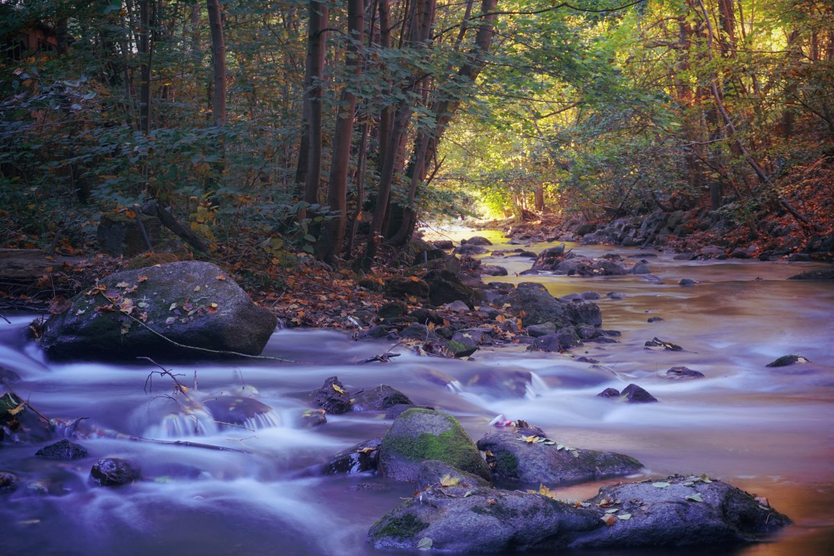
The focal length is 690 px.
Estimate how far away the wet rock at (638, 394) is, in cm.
673.4
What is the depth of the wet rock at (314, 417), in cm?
576.6
